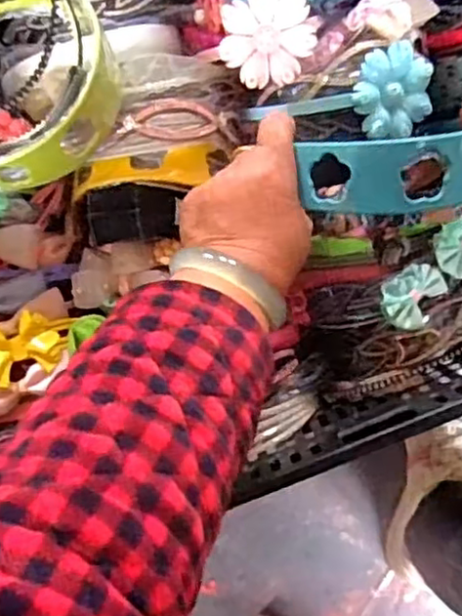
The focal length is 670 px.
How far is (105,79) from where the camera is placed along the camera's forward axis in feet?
1.285

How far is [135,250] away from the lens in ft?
1.495

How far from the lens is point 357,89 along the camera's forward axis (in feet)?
1.401

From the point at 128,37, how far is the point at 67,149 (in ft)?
0.362

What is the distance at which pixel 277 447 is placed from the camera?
1.489ft

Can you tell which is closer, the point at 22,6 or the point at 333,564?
the point at 22,6

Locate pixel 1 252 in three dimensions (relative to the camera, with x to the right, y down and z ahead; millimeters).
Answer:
(-156, -38, 452)

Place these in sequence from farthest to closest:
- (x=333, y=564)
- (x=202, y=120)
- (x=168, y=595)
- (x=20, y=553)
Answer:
(x=333, y=564), (x=202, y=120), (x=168, y=595), (x=20, y=553)

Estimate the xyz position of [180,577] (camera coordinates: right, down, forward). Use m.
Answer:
(-0.021, 0.110, 0.267)

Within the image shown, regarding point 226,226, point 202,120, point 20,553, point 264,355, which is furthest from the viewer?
point 202,120

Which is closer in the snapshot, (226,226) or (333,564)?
(226,226)

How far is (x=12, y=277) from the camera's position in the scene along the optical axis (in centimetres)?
46.6

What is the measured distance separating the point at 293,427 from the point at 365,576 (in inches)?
10.08

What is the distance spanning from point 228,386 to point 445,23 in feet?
1.022

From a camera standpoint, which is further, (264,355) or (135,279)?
(135,279)

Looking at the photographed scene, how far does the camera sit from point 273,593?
2.117 ft

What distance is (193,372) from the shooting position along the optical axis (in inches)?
12.24

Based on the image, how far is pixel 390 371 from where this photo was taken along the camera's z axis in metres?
0.467

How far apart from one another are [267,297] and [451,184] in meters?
0.118

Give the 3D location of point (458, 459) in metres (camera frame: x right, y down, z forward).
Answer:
(0.188, 0.126, 0.560)

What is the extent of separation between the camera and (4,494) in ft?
0.789

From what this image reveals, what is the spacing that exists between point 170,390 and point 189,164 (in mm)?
199

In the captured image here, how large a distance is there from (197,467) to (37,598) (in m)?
0.095
